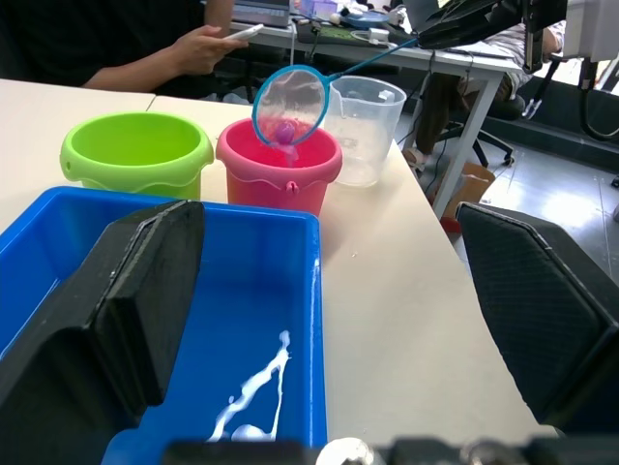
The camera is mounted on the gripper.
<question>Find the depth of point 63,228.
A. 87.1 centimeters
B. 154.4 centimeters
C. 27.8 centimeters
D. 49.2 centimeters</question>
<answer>C</answer>
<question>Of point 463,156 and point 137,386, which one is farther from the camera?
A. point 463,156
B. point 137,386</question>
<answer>A</answer>
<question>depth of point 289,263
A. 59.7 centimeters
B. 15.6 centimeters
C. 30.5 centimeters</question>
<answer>C</answer>
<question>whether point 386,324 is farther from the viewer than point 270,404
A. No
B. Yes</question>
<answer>B</answer>
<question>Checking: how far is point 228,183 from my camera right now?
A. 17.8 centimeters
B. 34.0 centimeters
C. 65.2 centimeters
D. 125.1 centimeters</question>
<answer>B</answer>
